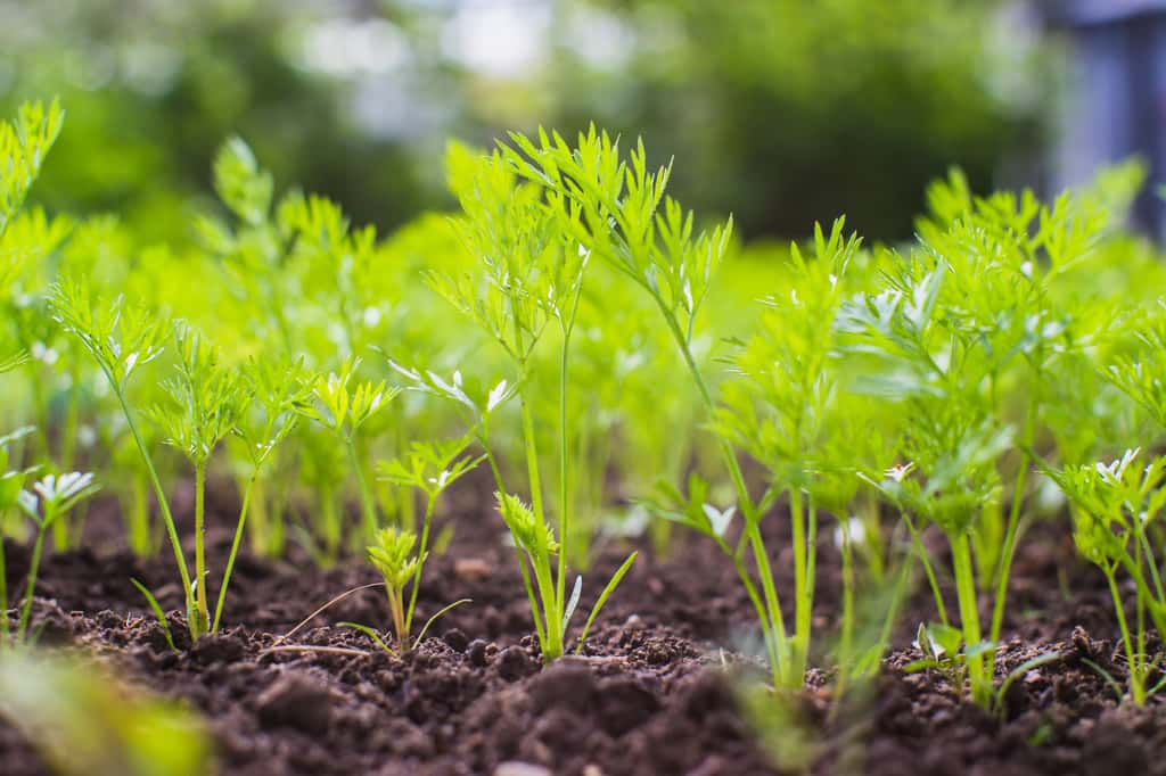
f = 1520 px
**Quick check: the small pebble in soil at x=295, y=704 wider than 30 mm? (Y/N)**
N

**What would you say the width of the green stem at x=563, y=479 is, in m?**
It measures about 0.002 m.

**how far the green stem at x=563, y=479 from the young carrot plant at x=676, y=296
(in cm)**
It comes to 5.7 cm.

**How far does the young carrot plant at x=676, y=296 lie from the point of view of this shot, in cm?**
I'd say 38.4 cm.

